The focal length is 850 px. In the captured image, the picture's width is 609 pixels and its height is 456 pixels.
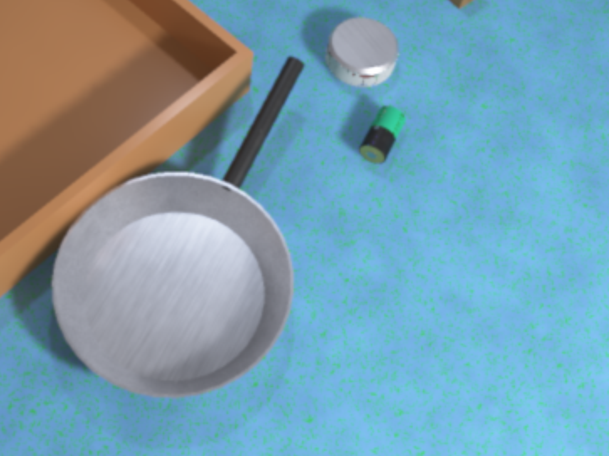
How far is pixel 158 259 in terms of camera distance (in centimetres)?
89.5

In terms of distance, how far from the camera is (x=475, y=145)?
1005 mm

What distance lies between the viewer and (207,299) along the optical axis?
88.2 cm

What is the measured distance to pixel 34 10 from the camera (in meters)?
1.018

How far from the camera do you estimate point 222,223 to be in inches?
36.22

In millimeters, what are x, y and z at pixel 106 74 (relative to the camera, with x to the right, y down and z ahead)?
(-236, -183, 989)

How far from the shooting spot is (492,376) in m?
0.886

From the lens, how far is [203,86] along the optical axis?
2.987 ft

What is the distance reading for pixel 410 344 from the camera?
2.922 ft

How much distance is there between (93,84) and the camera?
3.217 feet
